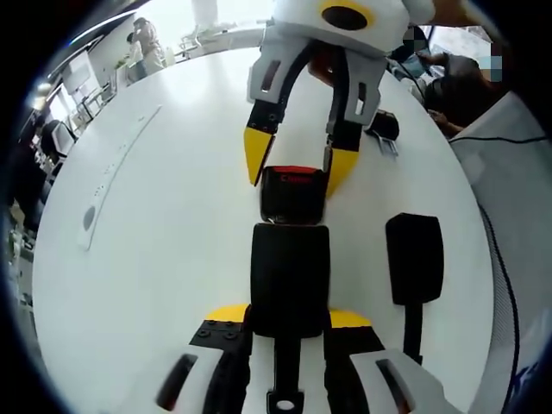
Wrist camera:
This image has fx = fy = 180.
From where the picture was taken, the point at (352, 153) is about 12.7 cm away.
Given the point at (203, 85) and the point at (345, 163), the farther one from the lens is the point at (203, 85).
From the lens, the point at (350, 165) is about 13.2 cm away.
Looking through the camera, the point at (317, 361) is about 10.3 cm away.
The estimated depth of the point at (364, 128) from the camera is 12.1 cm.
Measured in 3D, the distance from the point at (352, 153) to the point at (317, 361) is 16.0 cm.
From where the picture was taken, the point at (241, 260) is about 13.4 cm away.
